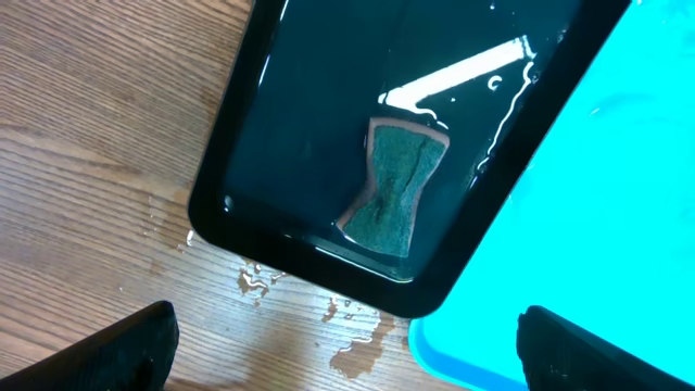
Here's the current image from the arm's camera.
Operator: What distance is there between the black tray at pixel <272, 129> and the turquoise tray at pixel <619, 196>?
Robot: 0.261 meters.
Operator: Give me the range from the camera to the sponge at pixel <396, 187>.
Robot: 0.236 meters.
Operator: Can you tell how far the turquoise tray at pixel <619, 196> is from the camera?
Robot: 0.261 meters.
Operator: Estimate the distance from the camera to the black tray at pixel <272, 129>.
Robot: 0.248 meters.
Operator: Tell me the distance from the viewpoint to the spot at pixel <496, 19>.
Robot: 0.223 meters.
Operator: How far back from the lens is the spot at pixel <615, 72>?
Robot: 0.234 meters.
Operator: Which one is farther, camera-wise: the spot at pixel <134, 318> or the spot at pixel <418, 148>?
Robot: The spot at pixel <418, 148>.
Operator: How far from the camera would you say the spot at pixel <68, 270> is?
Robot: 0.289 meters.
